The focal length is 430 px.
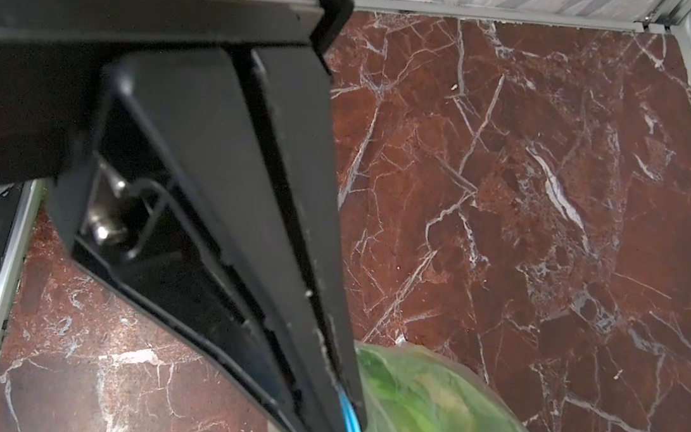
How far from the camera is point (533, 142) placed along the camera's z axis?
0.477 meters

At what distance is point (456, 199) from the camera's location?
44.1 centimetres

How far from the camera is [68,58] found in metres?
0.066

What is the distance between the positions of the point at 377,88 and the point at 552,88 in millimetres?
204

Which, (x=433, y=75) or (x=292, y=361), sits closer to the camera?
(x=292, y=361)

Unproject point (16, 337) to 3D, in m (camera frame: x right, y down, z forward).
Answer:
(-0.281, 0.098, 0.357)

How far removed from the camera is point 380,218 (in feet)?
1.400

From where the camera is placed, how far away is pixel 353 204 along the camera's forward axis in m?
0.431

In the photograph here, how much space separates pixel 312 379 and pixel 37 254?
410mm

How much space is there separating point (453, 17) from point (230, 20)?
1.695ft

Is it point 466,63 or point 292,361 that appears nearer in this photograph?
point 292,361

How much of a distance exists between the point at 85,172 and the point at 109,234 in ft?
0.055

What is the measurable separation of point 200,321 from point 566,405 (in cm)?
37.3

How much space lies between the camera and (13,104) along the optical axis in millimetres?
67

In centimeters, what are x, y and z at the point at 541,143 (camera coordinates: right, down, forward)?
(21.5, -7.1, 47.7)

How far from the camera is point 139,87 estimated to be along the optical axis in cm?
6.9

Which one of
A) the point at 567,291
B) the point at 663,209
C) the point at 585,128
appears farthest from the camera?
the point at 585,128

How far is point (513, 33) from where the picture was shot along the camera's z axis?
0.541 meters

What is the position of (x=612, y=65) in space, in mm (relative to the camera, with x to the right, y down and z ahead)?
(319, -164, 531)

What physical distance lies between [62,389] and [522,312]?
40.9 centimetres

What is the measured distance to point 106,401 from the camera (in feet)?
1.116

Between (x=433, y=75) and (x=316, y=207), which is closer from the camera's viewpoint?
(x=316, y=207)

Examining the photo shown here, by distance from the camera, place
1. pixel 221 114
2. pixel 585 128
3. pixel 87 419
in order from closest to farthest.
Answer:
pixel 221 114 < pixel 87 419 < pixel 585 128
